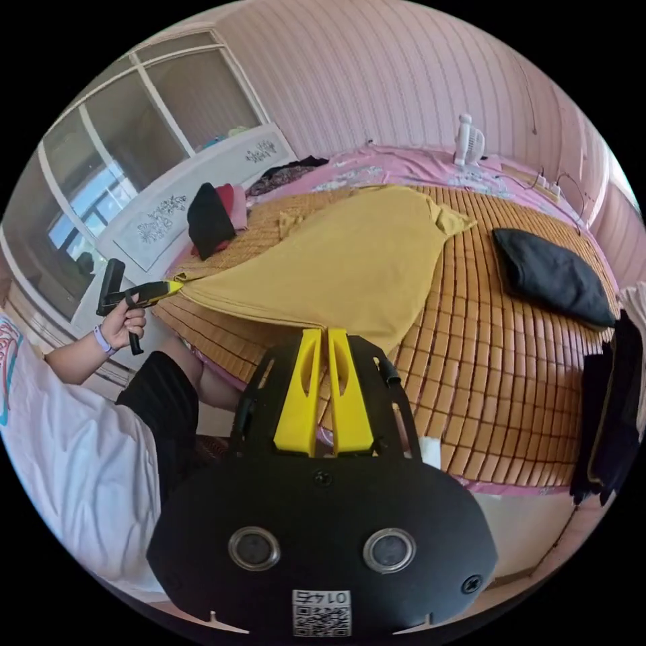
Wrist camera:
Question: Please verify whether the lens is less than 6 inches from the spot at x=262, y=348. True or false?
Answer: False

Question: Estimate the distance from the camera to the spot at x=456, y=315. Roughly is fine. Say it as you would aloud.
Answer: Nine inches

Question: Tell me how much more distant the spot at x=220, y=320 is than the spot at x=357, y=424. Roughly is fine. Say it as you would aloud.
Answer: Thirteen inches

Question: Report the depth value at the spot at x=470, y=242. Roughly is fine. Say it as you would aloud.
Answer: Twelve inches

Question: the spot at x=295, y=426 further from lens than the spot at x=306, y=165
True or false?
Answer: False

